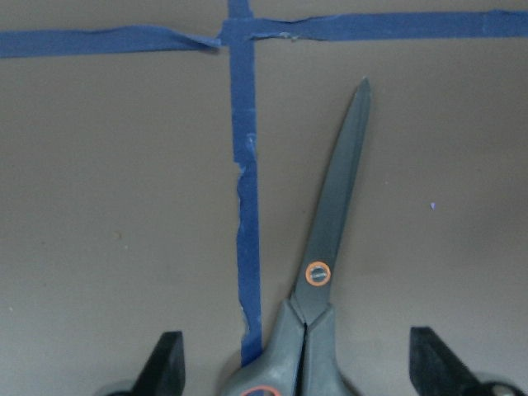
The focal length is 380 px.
How far must the fingertips go to be at the scissors near column 298, row 365? A rough figure will do.
Answer:
2 cm.
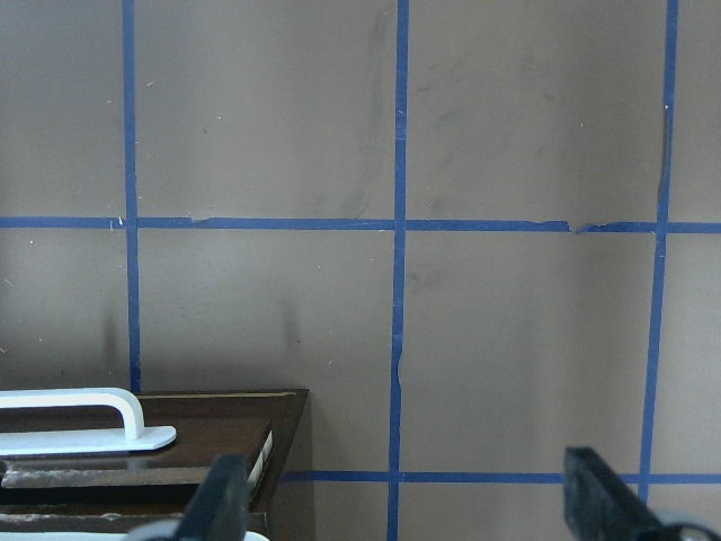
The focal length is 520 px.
How far must the fingertips go to be at the white handle near column 124, row 400? A rough figure will do.
Answer:
27 cm.
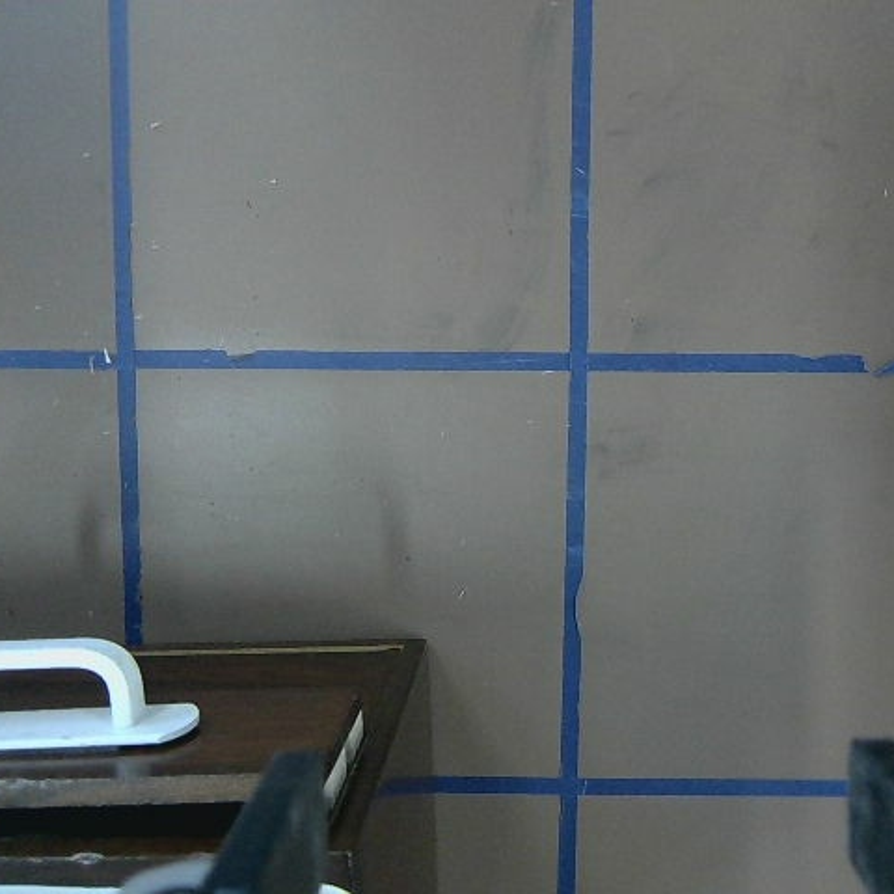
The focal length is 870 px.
How far must the fingertips go to be at the white handle near column 84, row 652? A rough figure will do.
Answer:
27 cm.
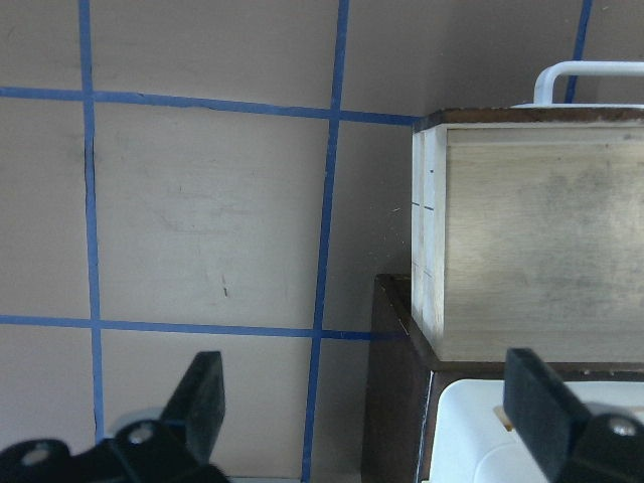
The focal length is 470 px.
How far must the fingertips go to be at the white handle near column 574, row 67? A rough figure will do.
Answer:
29 cm.
